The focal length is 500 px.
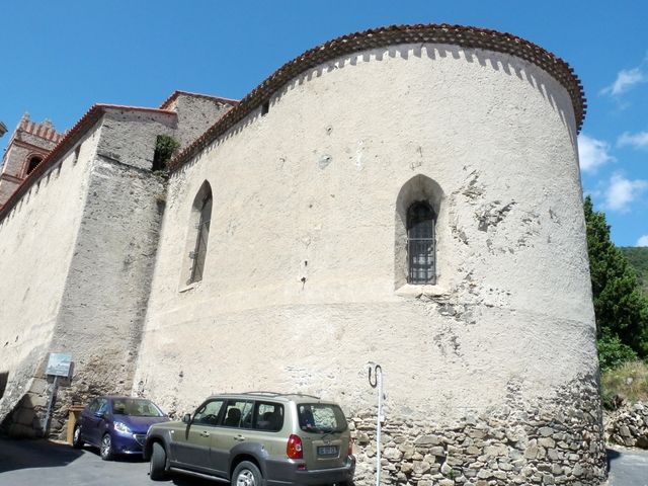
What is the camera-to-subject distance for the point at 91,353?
14445mm

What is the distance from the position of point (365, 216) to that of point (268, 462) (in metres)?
5.03

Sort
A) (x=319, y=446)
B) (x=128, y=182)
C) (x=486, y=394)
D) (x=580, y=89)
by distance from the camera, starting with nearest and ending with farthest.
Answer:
(x=319, y=446), (x=486, y=394), (x=580, y=89), (x=128, y=182)

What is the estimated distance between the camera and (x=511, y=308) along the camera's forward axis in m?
8.98

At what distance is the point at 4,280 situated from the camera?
20.9 m

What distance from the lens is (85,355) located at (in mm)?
14344

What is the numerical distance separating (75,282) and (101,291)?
0.77m

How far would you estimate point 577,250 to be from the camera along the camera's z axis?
33.3ft

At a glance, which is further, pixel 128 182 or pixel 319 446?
pixel 128 182

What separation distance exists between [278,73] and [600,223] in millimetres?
20402

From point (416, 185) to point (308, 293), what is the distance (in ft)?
10.1

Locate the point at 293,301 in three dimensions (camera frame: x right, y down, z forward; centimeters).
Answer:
(-63, 119, 1020)

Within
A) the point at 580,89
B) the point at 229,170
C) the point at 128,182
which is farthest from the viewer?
the point at 128,182

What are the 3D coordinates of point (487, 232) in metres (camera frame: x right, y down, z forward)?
(3.09, -0.20, 9.43)

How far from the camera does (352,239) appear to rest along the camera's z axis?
9.98 meters

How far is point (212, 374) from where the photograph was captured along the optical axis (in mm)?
11625

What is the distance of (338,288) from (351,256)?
2.21 ft

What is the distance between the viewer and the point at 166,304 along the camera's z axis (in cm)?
1468

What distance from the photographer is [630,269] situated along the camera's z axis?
25.1 m

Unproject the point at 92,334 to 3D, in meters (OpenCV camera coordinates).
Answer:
(-6.77, 2.68, 14.59)

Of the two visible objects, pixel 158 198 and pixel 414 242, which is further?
pixel 158 198

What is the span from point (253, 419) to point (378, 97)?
701cm

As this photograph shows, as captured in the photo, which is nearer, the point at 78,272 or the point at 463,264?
the point at 463,264
